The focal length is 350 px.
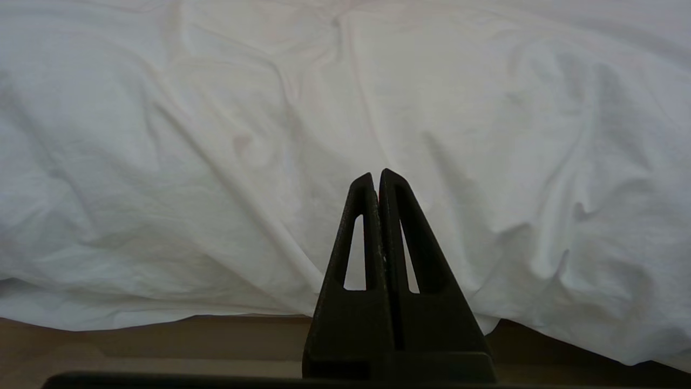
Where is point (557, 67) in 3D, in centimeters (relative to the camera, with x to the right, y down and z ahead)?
(20.0, -12.5, 33.1)

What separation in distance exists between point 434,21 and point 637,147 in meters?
0.244

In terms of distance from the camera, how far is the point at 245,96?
334 mm

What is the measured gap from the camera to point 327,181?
302mm

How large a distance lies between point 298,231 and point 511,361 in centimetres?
63.2

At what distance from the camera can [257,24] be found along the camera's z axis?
46.2 cm

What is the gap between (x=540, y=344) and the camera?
67.0 cm

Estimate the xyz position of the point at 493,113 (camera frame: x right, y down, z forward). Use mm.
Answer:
(133, -77, 317)

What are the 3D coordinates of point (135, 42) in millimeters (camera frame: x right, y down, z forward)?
(-228, -169, 377)

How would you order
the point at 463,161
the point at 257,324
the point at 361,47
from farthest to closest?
the point at 257,324 > the point at 361,47 > the point at 463,161

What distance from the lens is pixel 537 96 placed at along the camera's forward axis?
325 millimetres

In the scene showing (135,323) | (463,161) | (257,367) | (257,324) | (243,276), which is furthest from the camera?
(257,367)

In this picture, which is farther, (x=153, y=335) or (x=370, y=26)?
(x=153, y=335)

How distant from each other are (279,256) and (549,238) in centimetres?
24.3

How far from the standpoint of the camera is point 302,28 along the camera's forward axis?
45.2 cm

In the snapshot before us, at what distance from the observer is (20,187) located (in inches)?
13.23

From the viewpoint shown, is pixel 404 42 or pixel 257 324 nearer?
pixel 404 42

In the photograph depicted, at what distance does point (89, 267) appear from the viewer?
0.363 meters

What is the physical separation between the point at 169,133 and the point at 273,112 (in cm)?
9.4

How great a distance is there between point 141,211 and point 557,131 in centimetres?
38.5

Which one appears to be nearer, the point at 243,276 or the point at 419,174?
the point at 419,174

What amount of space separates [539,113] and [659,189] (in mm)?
111

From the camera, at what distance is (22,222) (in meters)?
0.338
